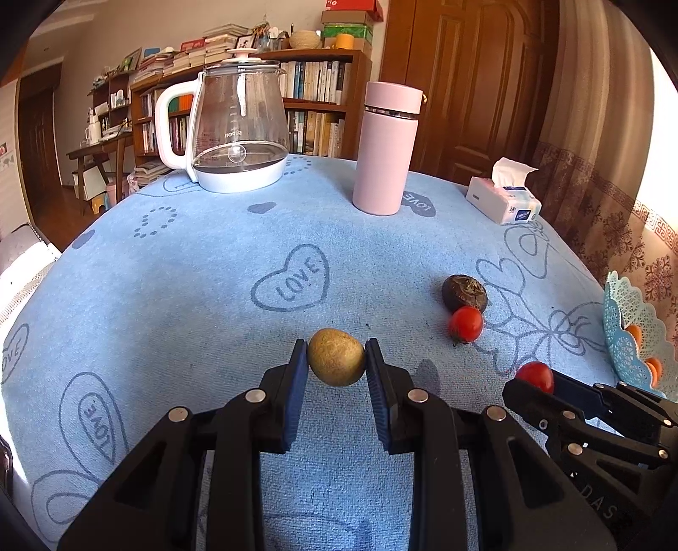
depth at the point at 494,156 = 38.7 inches
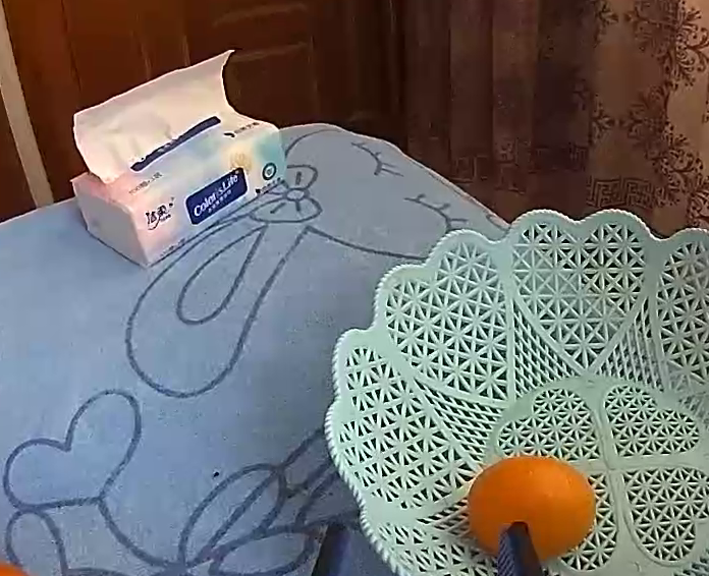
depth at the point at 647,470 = 8.8 inches
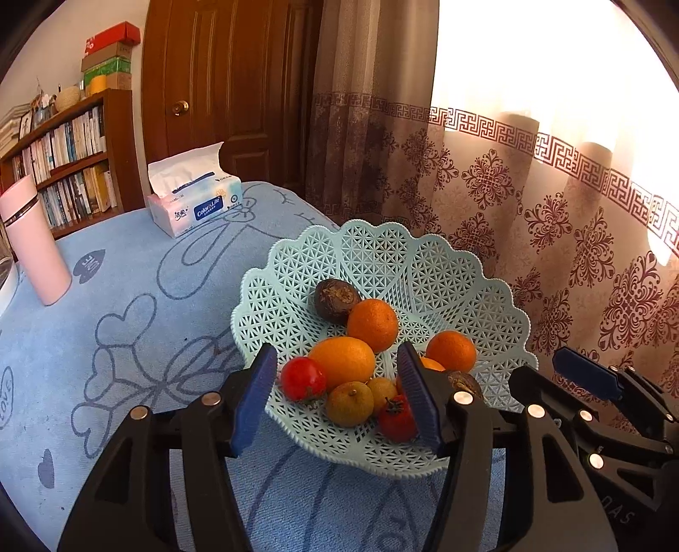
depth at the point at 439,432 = 2.5 inches
